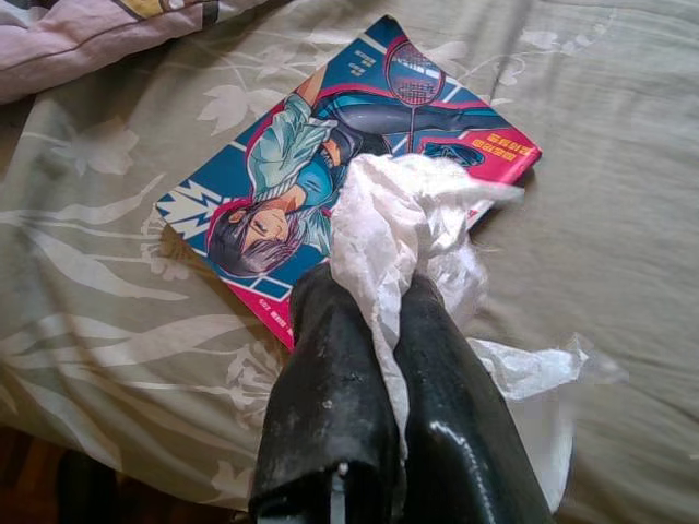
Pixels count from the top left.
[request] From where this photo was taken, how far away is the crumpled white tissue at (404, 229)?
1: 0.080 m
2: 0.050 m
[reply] 1: 0.080 m
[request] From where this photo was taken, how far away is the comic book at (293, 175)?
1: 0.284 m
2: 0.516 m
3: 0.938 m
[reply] 1: 0.284 m
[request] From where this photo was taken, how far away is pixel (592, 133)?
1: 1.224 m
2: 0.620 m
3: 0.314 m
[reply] 3: 0.314 m
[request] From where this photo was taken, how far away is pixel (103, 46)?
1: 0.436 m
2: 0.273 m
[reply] 2: 0.273 m
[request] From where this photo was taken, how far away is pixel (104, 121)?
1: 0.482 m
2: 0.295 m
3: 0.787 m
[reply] 2: 0.295 m
